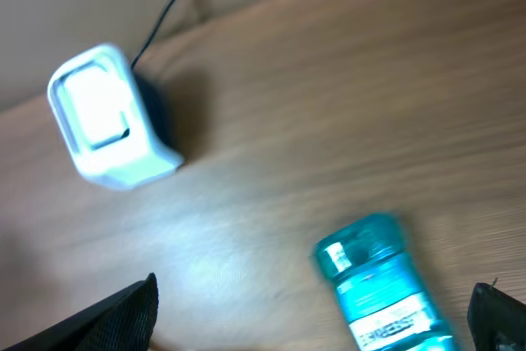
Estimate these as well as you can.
> What's the white barcode label at (401, 320)'s width? [centimeters] Digits only.
2.5
> Okay, and how long is the white barcode label at (401, 320)? [centimeters] Digits only.
5.9
> Find the distance between the white barcode label at (401, 320) and the camera. [centimeters] Digits only.
24.8
